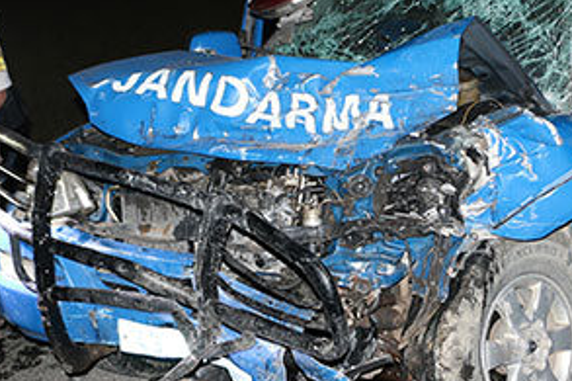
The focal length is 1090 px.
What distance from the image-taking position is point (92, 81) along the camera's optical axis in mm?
4234

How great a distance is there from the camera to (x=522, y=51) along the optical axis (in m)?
4.16

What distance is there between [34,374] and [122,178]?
6.44 feet

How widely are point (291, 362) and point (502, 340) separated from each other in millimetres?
704

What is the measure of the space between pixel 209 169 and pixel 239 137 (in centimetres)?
17

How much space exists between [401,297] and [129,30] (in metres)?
17.1

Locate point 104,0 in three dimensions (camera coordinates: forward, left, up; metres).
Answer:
(26.79, 4.34, 4.56)

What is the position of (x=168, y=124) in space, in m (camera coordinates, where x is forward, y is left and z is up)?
(3.95, 0.41, 0.24)

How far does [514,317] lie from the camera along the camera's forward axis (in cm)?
360

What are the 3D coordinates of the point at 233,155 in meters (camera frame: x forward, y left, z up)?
(3.70, 0.17, 0.12)

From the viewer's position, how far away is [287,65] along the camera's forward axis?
3979 millimetres

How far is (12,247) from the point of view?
406cm

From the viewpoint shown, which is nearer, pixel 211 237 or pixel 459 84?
pixel 211 237

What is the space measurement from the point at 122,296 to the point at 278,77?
0.95 meters

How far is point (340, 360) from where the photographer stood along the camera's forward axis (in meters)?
3.31

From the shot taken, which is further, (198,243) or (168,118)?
(168,118)

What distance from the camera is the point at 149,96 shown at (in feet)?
13.3

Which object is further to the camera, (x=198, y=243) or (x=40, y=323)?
(x=40, y=323)

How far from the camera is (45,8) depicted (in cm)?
2647

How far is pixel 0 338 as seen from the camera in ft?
16.0

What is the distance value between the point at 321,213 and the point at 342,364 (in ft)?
1.68
